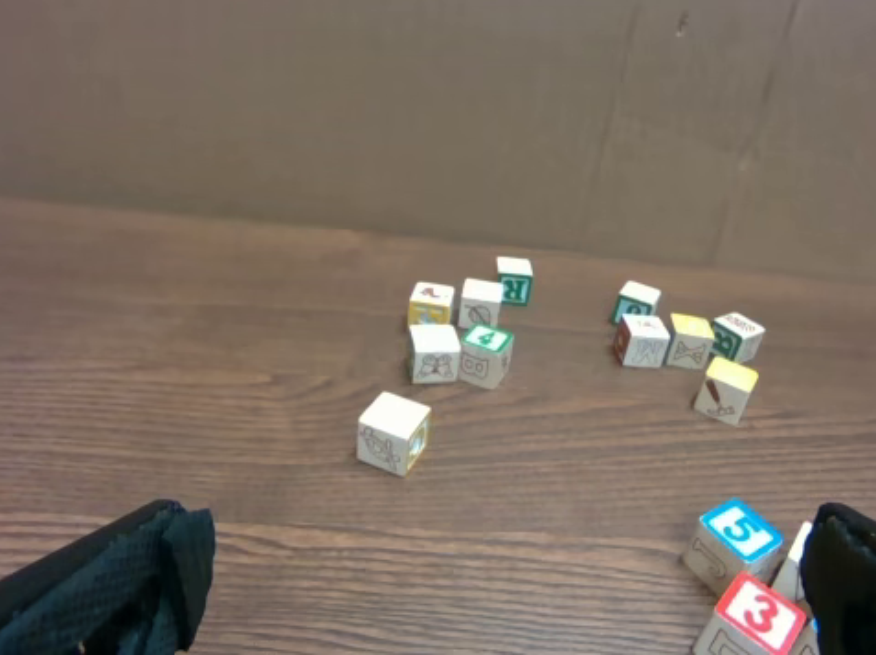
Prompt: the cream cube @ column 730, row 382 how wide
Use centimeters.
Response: 3.0 centimeters.

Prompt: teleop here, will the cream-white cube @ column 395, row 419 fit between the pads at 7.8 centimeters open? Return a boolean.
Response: True

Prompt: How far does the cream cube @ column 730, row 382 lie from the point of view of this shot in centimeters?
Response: 39.9 centimeters.

